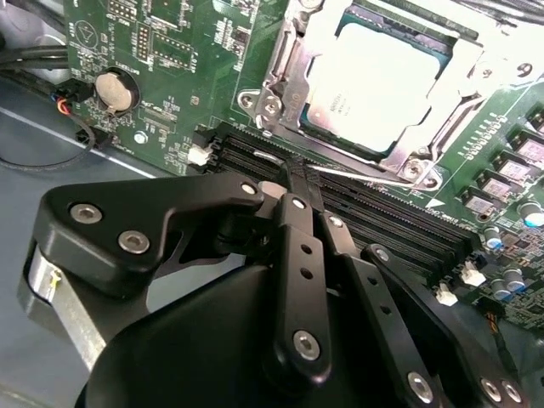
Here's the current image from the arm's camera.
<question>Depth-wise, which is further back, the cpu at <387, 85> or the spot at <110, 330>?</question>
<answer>cpu at <387, 85></answer>
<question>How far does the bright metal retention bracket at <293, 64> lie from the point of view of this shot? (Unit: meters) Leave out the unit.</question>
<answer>0.136</answer>
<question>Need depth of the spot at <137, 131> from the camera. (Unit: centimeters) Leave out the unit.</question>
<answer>18.8</answer>
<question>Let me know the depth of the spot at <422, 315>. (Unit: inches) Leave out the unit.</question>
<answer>3.9</answer>
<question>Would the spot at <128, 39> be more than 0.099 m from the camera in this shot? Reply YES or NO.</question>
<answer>YES.</answer>
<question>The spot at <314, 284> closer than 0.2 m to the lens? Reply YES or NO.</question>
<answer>YES.</answer>
